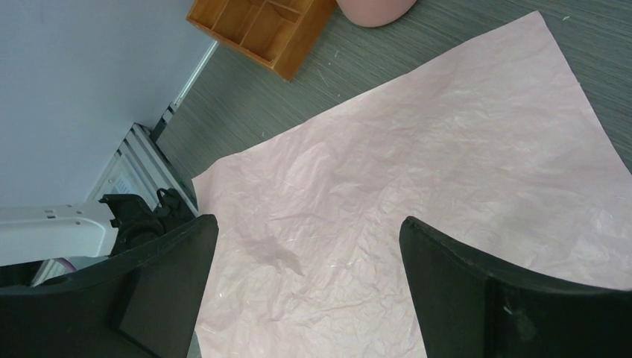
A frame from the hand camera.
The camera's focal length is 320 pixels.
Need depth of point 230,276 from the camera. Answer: Approximately 19 inches.
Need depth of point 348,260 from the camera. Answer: Approximately 16 inches.
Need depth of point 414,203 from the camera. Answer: Approximately 15 inches.
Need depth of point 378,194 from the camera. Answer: Approximately 16 inches.
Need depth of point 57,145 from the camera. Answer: Approximately 25 inches.
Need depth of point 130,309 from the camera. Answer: Approximately 3 inches.
